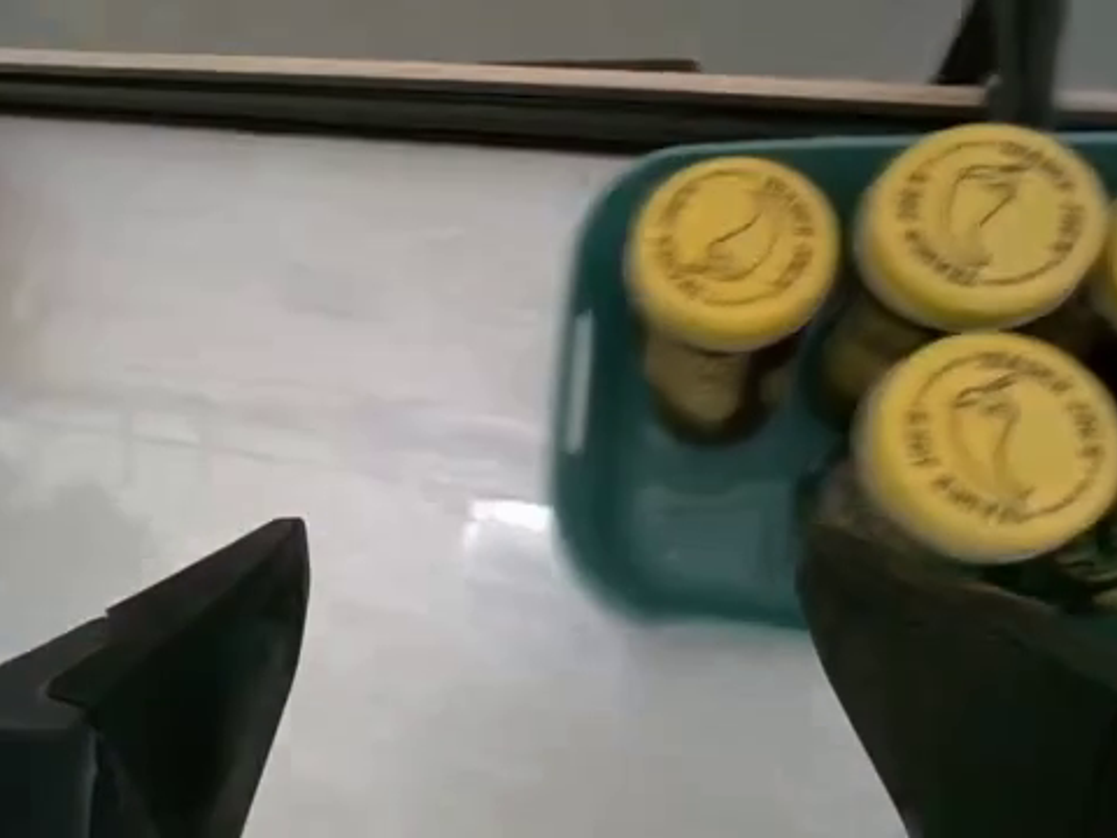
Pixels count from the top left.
- Placing cropped thumbnails of the yellow-lidded jar located at 980,222 and the yellow lid located at 734,252 side by side in their original left-to-right order, which would be at the left end, the yellow-lidded jar located at 980,222 or the yellow lid located at 734,252?
Options: the yellow lid | the yellow-lidded jar
- the yellow lid
- On a centred gripper, which side is a bumper pad against the yellow-lidded jar located at 980,222 least needed, left or right?
Options: left | right
- left
